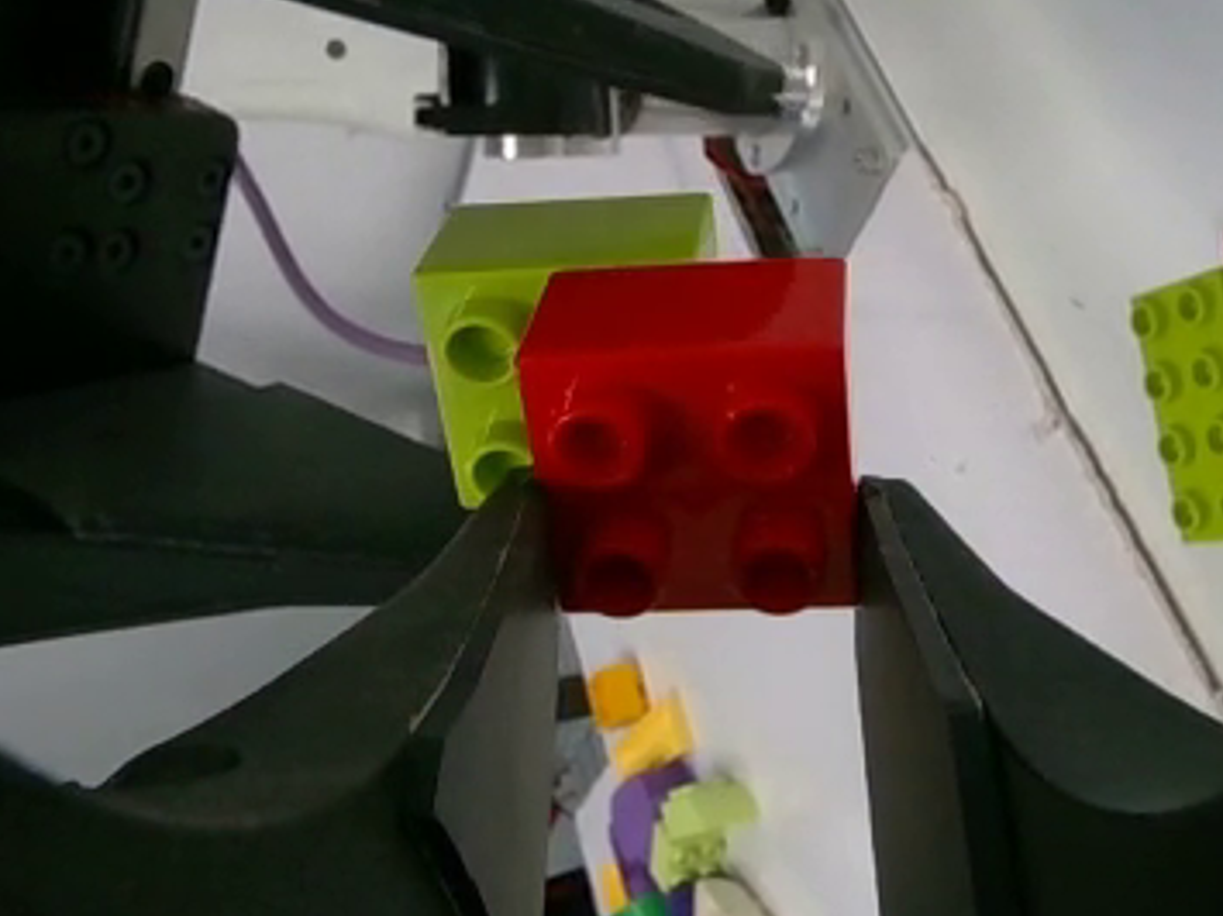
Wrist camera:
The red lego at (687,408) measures 31 mm across.
